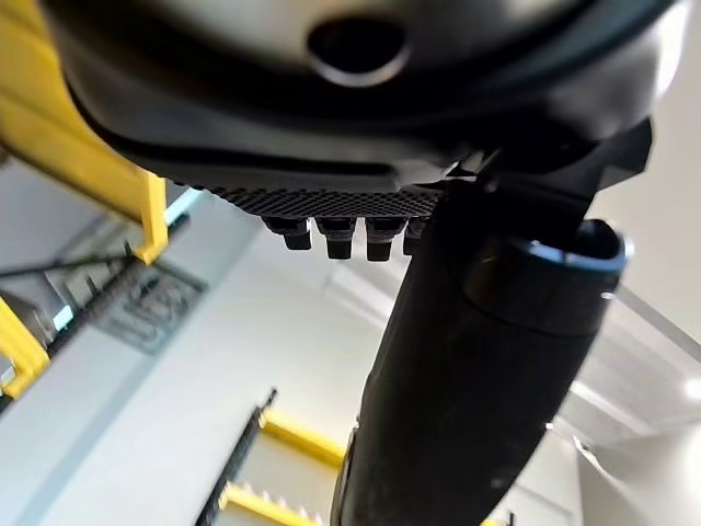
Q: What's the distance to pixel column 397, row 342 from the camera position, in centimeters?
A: Approx. 8.3 centimeters
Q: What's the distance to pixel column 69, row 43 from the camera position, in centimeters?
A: Approx. 4.4 centimeters
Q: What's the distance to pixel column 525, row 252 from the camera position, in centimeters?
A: Approx. 6.4 centimeters
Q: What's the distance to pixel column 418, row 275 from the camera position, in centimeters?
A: Approx. 7.7 centimeters
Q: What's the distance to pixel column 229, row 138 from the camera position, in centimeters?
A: Approx. 5.6 centimeters
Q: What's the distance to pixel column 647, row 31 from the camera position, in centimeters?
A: Approx. 4.1 centimeters
